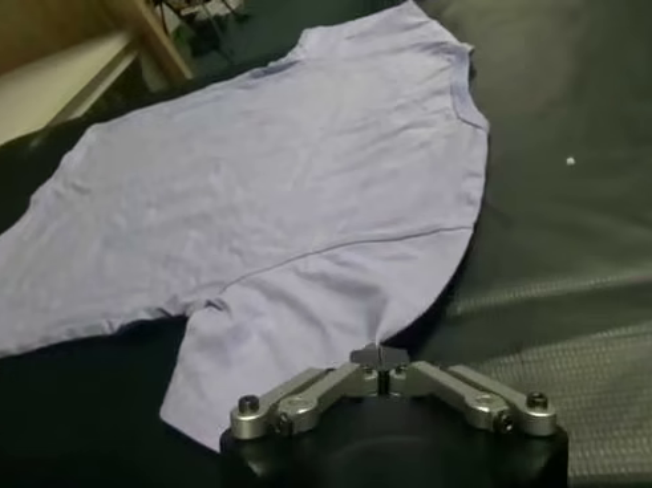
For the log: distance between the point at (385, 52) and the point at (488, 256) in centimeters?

31.4 centimeters

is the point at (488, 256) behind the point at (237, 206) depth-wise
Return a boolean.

false

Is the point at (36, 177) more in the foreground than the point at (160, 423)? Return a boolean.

false

